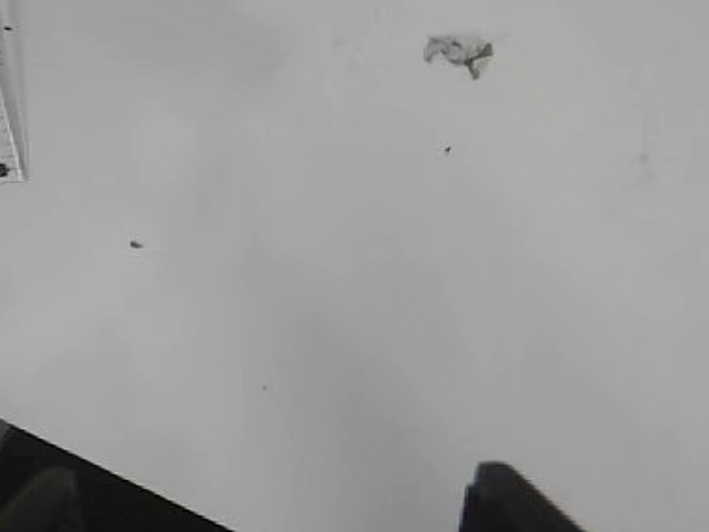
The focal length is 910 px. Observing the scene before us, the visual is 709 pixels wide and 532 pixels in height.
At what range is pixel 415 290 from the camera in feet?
1.135

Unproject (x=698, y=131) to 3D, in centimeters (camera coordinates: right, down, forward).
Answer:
(12.0, -4.7, 33.7)

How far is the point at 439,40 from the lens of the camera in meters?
0.341

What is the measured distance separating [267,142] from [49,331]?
115 mm

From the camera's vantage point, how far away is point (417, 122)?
34.3 centimetres

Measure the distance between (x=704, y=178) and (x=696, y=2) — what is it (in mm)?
61

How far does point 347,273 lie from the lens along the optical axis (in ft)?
1.139

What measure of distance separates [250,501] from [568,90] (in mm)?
194

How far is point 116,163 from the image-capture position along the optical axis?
351 mm

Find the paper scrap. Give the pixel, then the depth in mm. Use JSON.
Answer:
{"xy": [458, 55], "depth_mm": 341}

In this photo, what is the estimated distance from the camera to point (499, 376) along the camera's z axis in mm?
345

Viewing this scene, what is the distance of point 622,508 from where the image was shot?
34.4 cm

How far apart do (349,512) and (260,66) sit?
6.83 inches

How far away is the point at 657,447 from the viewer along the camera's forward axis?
0.342m

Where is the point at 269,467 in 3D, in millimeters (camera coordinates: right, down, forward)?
(-33, 79, 353)
